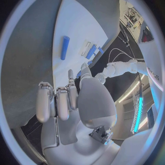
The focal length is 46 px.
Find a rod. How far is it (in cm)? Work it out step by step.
Pixel: (64, 48)
Edge pixels: (62, 60), (66, 36)
Span in the image = sqrt((66 - 62)^2 + (60 - 36)^2) = 24 px
Physical span ≈ 4.9 cm
Distance = focal length * physical span / span in the image = 46 * 4.9 / 24 = 9.4 cm
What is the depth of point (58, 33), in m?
0.062
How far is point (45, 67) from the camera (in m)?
0.100
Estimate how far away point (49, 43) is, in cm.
6.8
